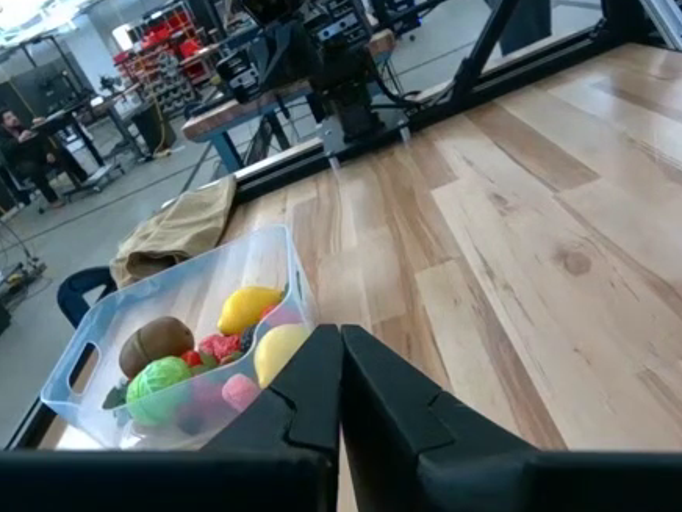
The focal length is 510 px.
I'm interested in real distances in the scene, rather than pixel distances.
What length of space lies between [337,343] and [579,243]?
12.57 inches

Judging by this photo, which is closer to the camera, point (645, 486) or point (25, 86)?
point (645, 486)

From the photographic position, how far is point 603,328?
0.980 ft

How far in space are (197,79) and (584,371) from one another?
16.908 ft

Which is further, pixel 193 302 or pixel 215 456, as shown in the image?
pixel 193 302

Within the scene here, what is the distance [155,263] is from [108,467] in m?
0.641

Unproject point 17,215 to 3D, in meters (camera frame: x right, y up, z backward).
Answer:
(-3.341, 0.421, -4.960)

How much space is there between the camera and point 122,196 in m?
4.665

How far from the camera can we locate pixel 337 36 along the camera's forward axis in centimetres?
54.0

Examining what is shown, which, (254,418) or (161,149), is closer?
(254,418)

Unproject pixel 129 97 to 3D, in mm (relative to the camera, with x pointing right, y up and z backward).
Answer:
(-2118, 1574, -4899)

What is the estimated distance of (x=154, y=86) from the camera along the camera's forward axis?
483.7cm

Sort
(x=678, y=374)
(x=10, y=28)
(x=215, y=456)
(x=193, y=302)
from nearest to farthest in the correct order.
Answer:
1. (x=215, y=456)
2. (x=678, y=374)
3. (x=193, y=302)
4. (x=10, y=28)

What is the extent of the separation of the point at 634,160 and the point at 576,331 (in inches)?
8.02

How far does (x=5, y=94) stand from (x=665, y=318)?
18.990 ft

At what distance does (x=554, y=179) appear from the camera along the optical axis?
0.452 meters

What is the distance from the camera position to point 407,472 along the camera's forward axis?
0.063 m

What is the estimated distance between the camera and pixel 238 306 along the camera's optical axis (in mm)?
390

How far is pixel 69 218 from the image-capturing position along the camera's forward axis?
4701 millimetres

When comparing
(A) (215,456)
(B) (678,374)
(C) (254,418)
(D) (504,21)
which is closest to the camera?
(A) (215,456)

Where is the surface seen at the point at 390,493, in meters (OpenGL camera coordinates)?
(0.007, -0.032, -0.069)

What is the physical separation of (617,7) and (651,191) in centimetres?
45.1

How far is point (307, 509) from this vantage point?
0.035 metres
